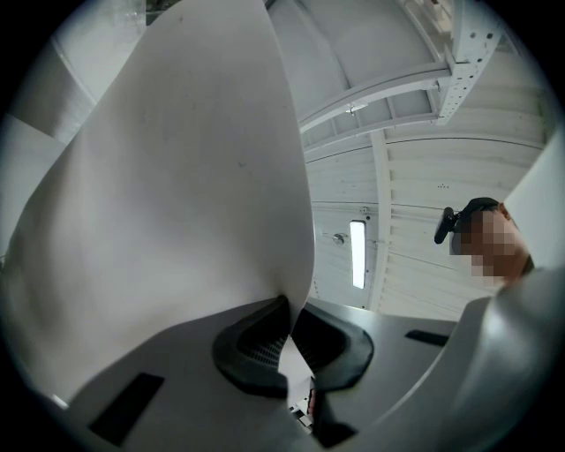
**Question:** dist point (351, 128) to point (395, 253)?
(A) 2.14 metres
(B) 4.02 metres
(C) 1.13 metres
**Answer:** A

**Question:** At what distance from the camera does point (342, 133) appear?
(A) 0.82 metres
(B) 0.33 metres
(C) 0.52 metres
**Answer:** C

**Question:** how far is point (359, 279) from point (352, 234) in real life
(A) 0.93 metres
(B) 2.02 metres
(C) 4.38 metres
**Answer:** A

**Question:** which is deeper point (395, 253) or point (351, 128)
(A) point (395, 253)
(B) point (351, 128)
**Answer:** A

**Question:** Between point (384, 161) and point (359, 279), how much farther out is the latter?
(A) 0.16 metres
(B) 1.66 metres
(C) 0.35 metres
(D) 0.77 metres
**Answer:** D

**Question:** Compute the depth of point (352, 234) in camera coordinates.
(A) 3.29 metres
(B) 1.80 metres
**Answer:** B

